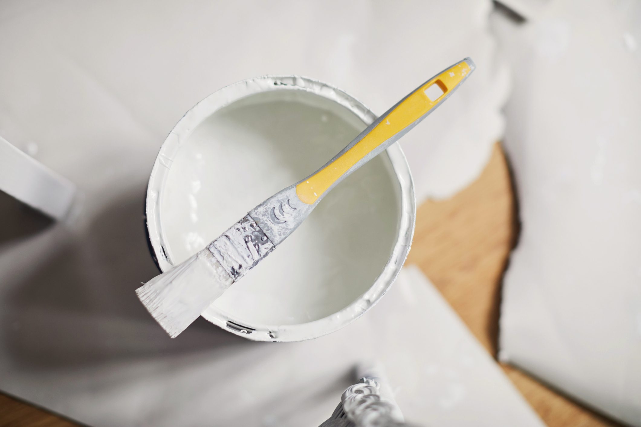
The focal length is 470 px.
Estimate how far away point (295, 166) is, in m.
0.32
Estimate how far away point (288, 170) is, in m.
0.32
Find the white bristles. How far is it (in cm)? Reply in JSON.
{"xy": [184, 291], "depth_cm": 22.6}
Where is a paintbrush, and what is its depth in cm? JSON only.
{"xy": [282, 214], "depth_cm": 24.6}
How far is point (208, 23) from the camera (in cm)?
35.7
